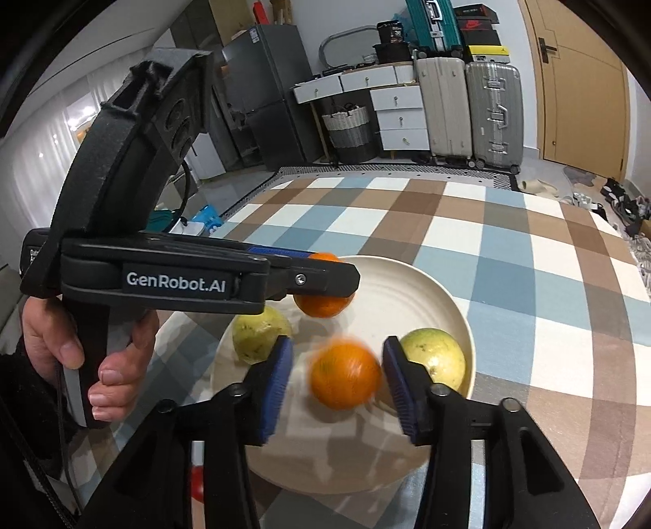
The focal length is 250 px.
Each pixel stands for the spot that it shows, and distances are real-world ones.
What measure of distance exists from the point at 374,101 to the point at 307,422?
1933 millimetres

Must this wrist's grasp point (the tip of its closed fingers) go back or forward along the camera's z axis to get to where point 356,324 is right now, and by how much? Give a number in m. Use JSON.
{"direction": "forward", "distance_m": 0.073}

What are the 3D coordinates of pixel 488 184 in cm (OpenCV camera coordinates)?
(97.6, -62.8, 130.3)

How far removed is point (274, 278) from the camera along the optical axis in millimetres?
115

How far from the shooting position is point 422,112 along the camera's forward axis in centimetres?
138.7

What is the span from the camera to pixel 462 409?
0.063 meters

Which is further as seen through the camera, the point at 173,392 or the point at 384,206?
the point at 384,206

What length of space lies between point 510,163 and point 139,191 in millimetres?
1997

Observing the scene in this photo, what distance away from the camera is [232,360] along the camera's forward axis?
0.606ft

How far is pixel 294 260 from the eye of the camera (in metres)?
0.123

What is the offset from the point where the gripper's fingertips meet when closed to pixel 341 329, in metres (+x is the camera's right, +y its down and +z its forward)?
(0.002, 0.002, 0.073)

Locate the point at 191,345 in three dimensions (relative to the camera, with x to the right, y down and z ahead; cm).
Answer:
(-15.7, 6.9, 23.1)

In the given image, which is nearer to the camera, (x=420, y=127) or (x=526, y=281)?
(x=526, y=281)

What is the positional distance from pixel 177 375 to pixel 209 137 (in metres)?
3.159

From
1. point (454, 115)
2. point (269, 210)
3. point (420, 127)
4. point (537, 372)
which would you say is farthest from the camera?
point (420, 127)

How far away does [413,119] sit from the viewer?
4.773 ft

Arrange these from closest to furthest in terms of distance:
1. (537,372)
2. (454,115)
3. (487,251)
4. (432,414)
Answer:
(432,414), (537,372), (487,251), (454,115)

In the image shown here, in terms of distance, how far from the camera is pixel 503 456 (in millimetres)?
45

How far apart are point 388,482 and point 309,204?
1.274 ft

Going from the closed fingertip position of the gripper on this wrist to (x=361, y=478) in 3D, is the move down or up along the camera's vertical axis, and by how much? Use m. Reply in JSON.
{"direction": "down", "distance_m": 0.072}

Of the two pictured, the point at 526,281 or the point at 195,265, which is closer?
the point at 195,265

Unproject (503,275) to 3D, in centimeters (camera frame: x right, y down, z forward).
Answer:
(15.8, -0.6, 20.0)

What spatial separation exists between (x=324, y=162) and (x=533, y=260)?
2082mm

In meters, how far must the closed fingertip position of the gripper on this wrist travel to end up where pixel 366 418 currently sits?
0.056

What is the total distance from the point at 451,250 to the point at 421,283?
0.264ft

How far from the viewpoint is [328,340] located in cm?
19.7

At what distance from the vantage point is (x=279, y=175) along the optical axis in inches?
84.13
